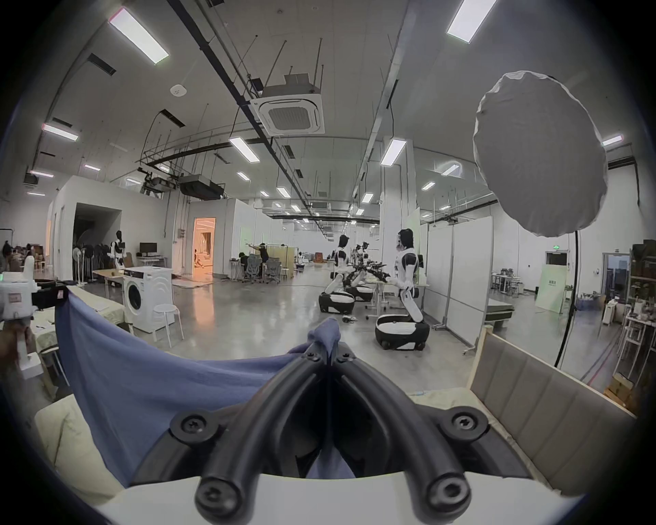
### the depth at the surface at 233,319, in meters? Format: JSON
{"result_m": 3.125}

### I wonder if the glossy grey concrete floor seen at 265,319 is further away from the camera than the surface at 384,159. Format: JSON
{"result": false}

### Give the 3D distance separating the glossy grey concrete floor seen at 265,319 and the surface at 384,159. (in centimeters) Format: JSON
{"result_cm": 429.7}

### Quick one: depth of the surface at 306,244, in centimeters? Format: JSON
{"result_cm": 821.2}

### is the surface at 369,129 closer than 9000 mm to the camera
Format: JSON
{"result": true}

